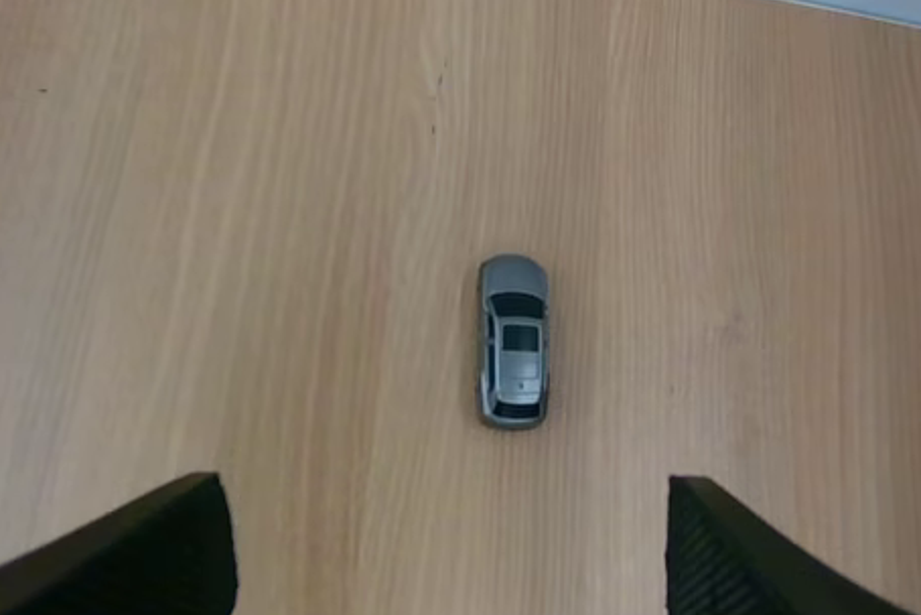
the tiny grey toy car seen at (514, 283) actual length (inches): 2.6
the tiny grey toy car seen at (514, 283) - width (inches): 1.0
